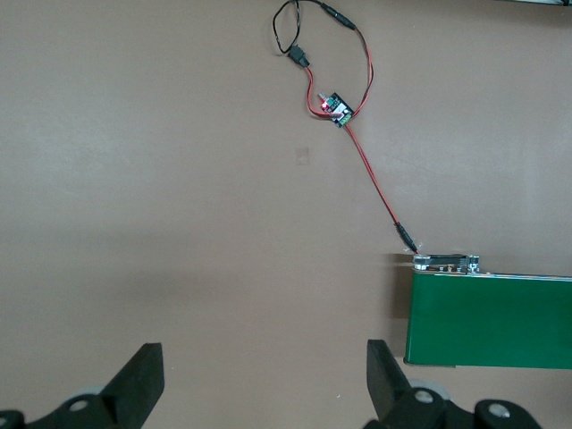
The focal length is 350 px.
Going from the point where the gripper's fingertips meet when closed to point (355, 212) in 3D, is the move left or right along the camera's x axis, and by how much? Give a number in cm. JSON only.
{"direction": "right", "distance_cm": 12.5}

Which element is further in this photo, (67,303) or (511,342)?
(67,303)

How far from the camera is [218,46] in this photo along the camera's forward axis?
0.57m

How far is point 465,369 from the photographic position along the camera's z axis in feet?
2.08

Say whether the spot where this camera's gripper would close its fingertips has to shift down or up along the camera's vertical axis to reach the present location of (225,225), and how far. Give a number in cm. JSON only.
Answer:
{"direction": "up", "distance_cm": 5.0}

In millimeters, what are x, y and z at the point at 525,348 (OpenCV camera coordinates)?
(384, 211, 557)

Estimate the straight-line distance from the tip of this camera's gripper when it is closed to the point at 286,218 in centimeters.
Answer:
43.7

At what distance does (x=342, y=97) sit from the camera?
0.58 m

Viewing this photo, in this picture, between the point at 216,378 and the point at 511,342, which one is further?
the point at 216,378

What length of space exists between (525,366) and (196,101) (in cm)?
69.5

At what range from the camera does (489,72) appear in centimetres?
58.5

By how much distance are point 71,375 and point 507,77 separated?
920mm

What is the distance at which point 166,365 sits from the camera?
61.2cm

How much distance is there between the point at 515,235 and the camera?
2.010 ft

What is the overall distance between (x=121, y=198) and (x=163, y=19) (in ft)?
0.99

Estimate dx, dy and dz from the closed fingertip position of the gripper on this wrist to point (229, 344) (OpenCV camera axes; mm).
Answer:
(-95, 162, 449)

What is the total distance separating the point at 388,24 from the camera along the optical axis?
1.879ft

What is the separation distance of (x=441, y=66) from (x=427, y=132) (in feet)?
0.37

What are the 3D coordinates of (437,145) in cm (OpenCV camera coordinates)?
(25.6, -12.6, 59.4)

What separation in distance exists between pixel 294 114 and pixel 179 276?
340 millimetres

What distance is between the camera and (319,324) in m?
0.62

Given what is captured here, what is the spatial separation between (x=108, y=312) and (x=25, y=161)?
0.29 meters

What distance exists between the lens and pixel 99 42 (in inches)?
22.04

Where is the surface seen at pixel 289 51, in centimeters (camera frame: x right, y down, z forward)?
(0.0, -27.5, 56.8)
